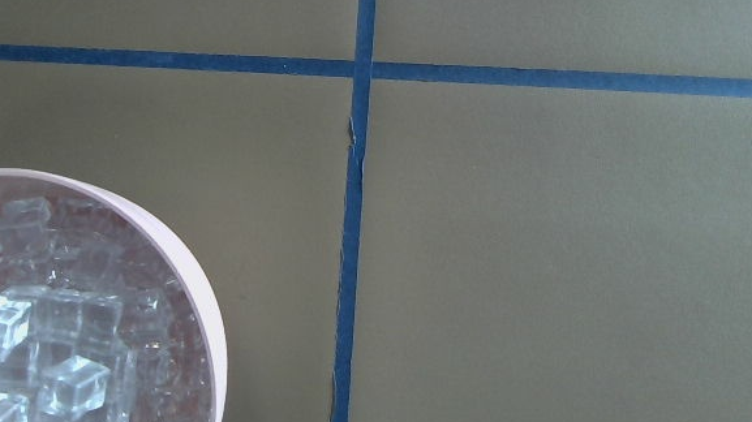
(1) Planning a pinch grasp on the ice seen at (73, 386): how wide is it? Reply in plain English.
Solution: Close to 0.04 meters.
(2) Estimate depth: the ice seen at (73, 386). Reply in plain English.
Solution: Close to 0.31 meters.
